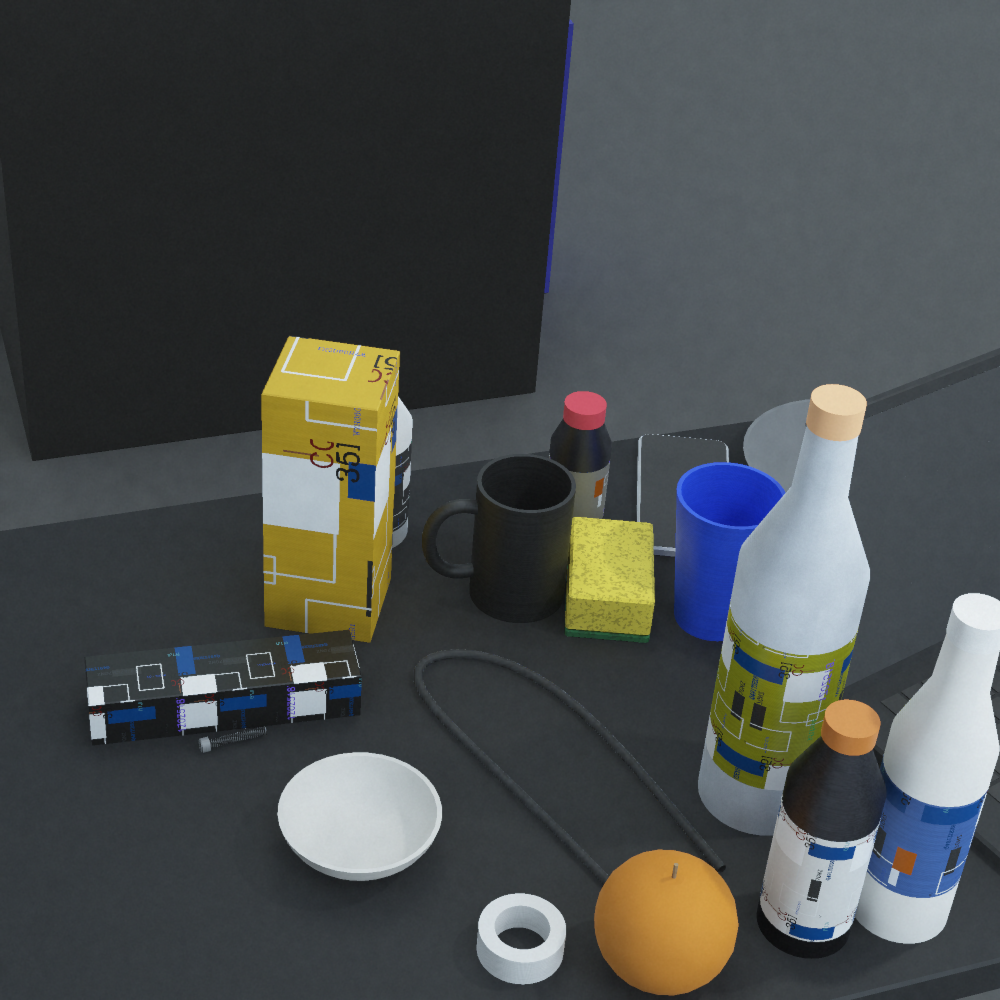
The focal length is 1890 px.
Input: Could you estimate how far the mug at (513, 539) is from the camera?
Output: It's 1.28m away.
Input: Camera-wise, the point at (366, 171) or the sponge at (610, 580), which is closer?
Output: The sponge at (610, 580) is the nearer one.
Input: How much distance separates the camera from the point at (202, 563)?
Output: The camera is 1.35m from the point at (202, 563).
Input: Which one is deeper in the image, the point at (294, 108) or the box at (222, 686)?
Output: The point at (294, 108) lies farther out.
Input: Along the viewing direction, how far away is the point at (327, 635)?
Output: 1.24m, roughly.
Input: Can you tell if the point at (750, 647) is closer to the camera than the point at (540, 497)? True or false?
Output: True.
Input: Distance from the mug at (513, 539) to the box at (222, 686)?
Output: Roughly 0.22m in a straight line.
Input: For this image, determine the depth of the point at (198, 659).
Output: I'd estimate 1.22m.
